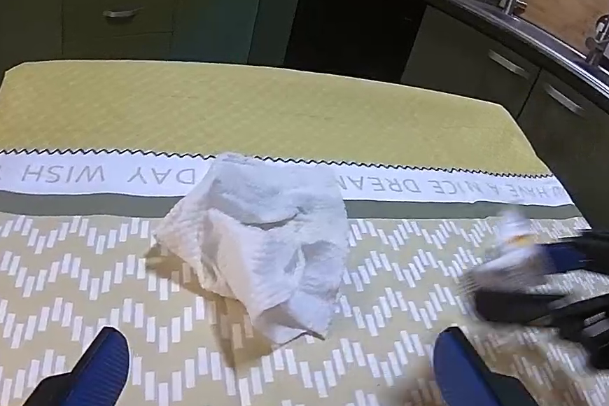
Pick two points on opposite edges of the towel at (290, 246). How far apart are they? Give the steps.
True size ~ 10.8 cm
Opposite edges: (204, 177), (339, 286)
Apparent size = sqrt((339 - 204)**2 + (286 - 177)**2) = 174 px
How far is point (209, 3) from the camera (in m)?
1.633
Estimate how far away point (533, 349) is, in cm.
26.2
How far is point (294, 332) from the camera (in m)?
0.240
